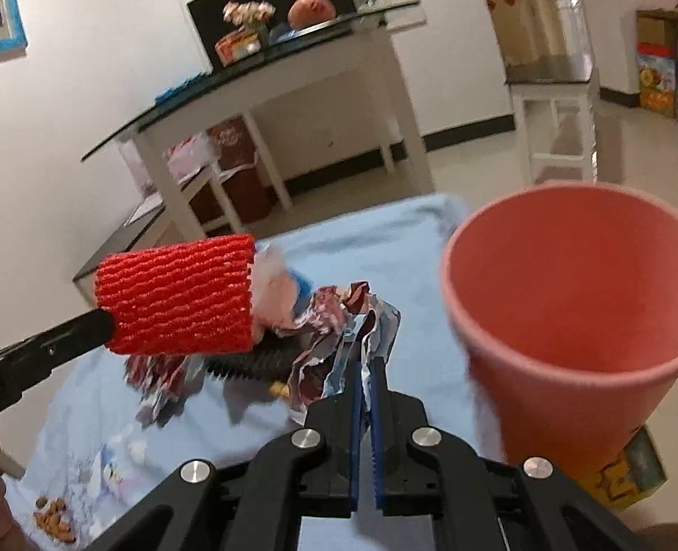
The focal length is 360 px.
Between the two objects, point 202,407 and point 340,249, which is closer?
point 202,407

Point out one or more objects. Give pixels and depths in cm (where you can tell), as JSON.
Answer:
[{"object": "pink bin", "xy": [582, 315], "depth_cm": 32.0}, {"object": "black net", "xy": [246, 365]}, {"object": "crumpled foil wrapper", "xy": [336, 350], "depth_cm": 13.5}]

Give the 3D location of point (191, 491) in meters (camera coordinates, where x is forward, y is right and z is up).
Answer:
(0.059, -0.031, -0.044)

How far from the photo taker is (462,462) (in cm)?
6.5

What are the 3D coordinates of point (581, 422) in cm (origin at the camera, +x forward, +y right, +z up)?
(17.1, 15.0, -9.3)

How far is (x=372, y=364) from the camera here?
115 mm

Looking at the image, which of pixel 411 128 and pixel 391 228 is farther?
pixel 411 128

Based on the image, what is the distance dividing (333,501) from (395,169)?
1923 millimetres

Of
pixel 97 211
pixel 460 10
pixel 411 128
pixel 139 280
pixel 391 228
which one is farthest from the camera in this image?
pixel 460 10

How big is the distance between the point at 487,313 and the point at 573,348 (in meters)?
0.16

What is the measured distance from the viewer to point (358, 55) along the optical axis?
64.9 centimetres

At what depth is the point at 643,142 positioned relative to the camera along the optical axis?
126.4 centimetres

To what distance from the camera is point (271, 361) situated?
0.833 ft

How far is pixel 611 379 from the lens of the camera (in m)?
0.13

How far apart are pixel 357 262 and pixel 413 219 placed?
7.7 cm

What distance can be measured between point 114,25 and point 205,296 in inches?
85.51

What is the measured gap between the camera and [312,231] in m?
0.43

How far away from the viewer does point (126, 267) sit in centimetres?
16.3
